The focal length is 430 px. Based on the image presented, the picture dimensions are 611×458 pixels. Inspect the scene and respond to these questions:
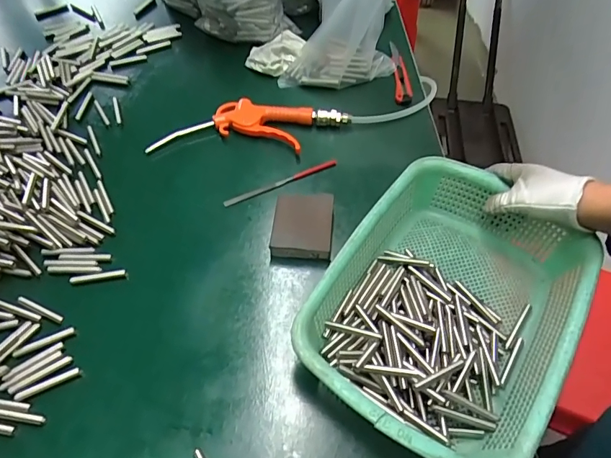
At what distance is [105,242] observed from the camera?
0.508 m

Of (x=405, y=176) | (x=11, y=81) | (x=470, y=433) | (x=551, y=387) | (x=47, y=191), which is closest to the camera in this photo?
(x=551, y=387)

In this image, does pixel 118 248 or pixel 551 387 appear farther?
pixel 118 248

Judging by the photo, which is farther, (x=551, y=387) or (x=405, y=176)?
(x=405, y=176)

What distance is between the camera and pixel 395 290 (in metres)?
0.469

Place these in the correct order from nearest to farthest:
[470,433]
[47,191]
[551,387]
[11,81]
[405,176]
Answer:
[551,387]
[470,433]
[405,176]
[47,191]
[11,81]

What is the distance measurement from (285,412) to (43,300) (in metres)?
0.284

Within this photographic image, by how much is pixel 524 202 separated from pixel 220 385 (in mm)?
350

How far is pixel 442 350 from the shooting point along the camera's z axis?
1.374ft

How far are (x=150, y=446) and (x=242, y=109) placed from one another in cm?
43.4

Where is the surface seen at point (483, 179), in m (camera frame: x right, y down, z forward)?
(0.197, -0.055, 0.478)

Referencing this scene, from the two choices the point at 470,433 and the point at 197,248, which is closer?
the point at 470,433

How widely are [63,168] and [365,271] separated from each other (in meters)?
0.413

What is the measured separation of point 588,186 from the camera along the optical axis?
405mm

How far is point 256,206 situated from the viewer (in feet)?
1.781

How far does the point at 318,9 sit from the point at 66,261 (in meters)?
0.554

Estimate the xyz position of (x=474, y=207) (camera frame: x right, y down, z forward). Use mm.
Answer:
(201, -25, 513)

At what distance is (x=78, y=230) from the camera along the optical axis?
1.674 ft

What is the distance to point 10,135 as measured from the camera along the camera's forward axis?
0.589 m

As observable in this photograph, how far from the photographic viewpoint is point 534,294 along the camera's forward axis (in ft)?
1.544

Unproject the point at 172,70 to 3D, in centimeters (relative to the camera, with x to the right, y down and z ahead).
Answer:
(-21.9, -26.2, 71.0)

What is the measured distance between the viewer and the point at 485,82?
1.986 m

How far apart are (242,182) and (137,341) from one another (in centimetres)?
23.0
